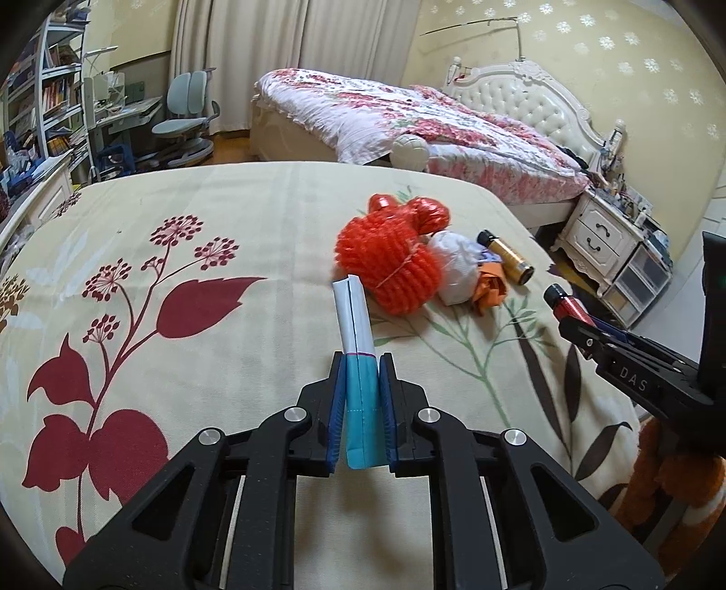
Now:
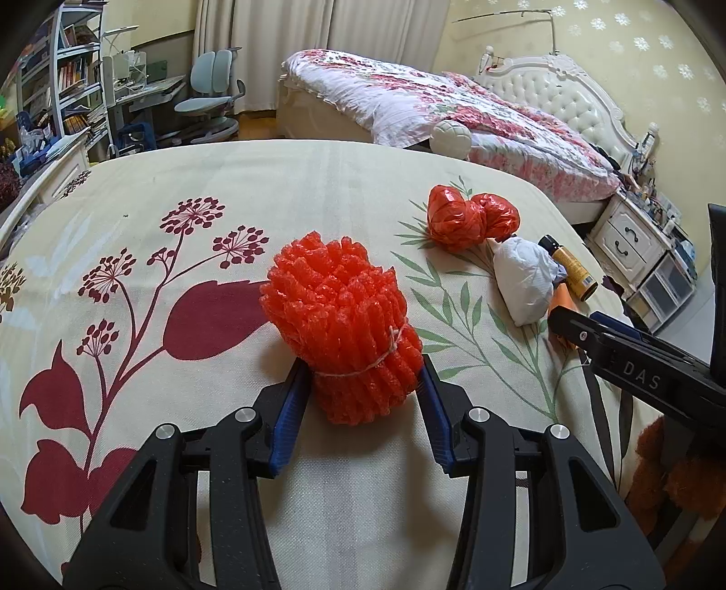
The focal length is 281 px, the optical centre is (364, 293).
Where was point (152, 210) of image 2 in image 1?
[142, 227]
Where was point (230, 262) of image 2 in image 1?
[208, 265]
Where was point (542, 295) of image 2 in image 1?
[464, 276]
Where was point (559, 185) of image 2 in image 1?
[524, 188]
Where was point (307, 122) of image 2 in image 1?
[279, 142]
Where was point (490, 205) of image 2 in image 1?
[422, 207]
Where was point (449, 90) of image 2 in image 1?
[415, 104]
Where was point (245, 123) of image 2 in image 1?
[219, 143]
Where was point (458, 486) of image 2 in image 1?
hidden
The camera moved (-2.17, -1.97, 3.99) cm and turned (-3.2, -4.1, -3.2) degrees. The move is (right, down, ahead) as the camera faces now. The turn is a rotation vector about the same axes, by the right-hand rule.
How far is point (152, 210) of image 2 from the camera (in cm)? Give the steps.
Same point in image 1: (142, 227)
Lens distortion: too large to triangulate
Depth by eye ≈ 18.8 cm
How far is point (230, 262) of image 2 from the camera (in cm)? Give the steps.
Same point in image 1: (208, 265)
Lens distortion: too large to triangulate
Depth by eye ≈ 16.3 cm
